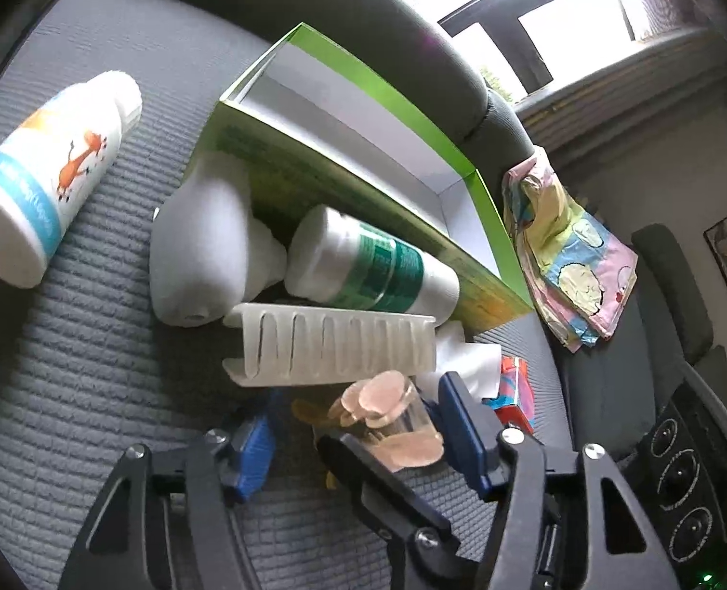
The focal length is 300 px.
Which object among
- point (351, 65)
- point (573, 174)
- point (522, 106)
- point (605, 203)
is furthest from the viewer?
point (573, 174)

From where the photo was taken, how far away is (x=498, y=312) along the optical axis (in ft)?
0.760

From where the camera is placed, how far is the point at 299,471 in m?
0.110

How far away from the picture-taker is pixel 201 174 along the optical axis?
0.085 meters

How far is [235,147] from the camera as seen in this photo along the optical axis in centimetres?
9.3

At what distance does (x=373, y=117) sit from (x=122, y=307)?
0.947 ft

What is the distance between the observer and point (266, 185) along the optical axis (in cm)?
11.1

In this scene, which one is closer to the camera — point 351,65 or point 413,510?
point 413,510

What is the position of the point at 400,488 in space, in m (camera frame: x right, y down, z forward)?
(0.011, 0.058, 0.074)

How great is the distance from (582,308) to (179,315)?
849 mm

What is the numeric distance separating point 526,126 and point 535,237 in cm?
56.3

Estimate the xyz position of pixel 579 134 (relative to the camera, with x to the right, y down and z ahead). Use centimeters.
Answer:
(93.1, -70.9, 88.5)

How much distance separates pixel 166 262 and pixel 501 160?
2.123 feet

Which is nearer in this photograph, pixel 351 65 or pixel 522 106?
pixel 351 65

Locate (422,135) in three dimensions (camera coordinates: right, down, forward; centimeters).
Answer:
(6.6, -18.1, 29.4)

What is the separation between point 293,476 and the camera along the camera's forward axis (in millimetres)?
107

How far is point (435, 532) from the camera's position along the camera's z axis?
0.062 meters

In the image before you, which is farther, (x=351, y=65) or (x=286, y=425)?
(x=351, y=65)

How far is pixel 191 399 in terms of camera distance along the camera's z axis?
9.4 centimetres

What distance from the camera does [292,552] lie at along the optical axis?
3.38 inches

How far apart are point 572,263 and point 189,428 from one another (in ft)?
2.934

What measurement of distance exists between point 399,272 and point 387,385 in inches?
1.83

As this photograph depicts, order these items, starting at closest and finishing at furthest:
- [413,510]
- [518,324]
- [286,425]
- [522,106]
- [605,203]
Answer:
[413,510] → [286,425] → [518,324] → [522,106] → [605,203]
